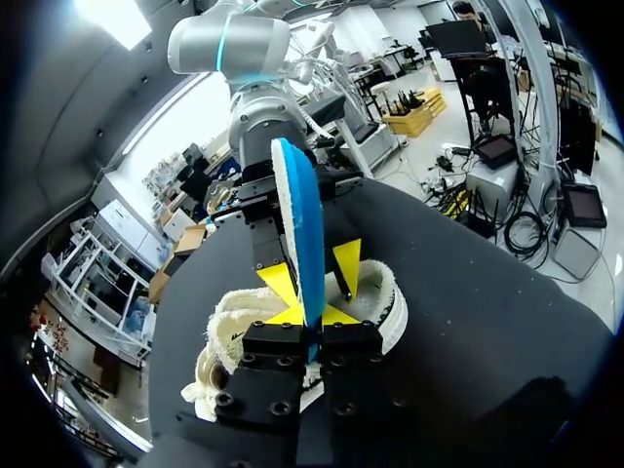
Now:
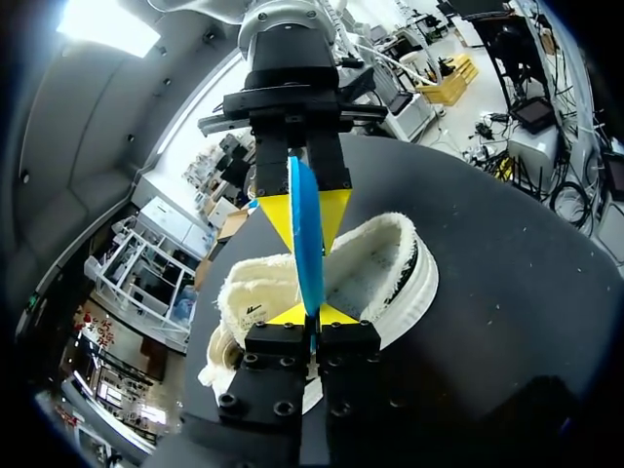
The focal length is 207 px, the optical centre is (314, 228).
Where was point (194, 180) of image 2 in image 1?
[153, 187]
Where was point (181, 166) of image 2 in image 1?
[143, 170]
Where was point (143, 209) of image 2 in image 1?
[102, 210]
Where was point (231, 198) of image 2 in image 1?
[188, 210]
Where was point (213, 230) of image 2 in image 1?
[167, 242]
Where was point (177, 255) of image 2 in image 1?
[131, 264]
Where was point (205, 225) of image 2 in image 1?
[160, 236]
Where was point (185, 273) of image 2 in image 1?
[138, 283]
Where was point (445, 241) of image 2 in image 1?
[404, 272]
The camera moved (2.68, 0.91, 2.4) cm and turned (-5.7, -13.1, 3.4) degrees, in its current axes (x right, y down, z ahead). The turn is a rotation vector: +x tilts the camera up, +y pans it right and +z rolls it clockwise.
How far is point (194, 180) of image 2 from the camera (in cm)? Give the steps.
Same point in image 1: (153, 187)
Lens distortion: too large to triangulate
Depth ≈ 430.2 cm
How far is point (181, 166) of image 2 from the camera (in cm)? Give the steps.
Same point in image 1: (143, 170)
Lens distortion: too large to triangulate
Depth ≈ 406.5 cm
